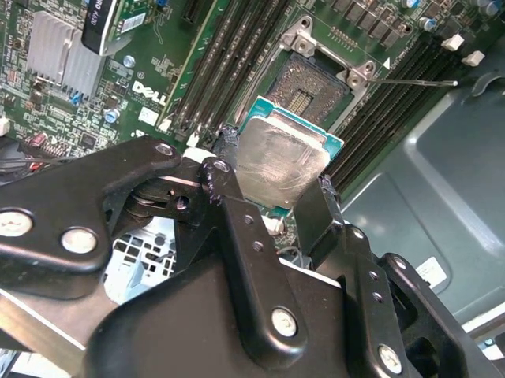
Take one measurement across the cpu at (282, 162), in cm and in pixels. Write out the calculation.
True span ≈ 4.2 cm
Endpoints: (237, 138), (313, 179)
Apparent span = sqrt((313 - 237)^2 + (179 - 138)^2) = 86 px
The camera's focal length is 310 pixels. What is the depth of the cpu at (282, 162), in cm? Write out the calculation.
Distance from the camera = focal length * true span / apparent span = 310 * 4.2 / 86 = 15.1 cm
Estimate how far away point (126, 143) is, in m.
0.096
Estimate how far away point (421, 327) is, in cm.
9.5
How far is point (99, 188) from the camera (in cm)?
7.4
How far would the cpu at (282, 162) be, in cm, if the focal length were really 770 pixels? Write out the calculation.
Distance from the camera = focal length * true span / apparent span = 770 * 4.2 / 86 = 37.6 cm
